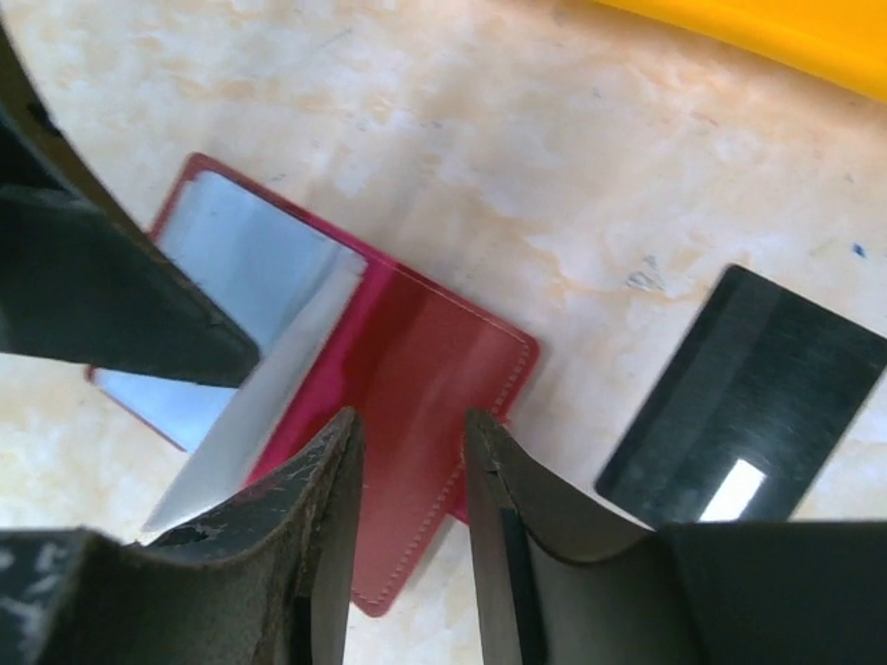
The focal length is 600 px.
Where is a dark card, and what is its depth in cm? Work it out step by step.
Position in the image: (776, 366)
Edge pixels: (666, 370), (821, 464)
Apparent span = sqrt((821 - 666)**2 + (464 - 370)**2) = 181 px
Physical span ~ 5.2 cm
Depth = focal length * physical span / apparent span = 600 * 5.2 / 181 = 17.2 cm
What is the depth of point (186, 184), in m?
0.235
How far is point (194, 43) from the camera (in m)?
0.243
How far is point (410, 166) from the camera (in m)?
0.216
